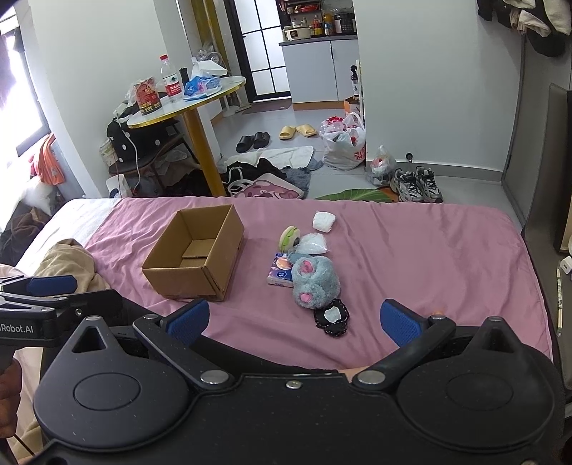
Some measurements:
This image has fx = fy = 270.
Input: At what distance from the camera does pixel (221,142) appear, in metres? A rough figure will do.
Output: 2.11
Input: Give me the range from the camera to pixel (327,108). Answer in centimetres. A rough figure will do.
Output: 231
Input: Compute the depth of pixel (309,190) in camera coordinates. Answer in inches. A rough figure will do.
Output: 55
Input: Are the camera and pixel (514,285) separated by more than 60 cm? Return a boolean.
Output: False
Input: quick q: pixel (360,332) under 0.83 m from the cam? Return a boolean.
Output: True
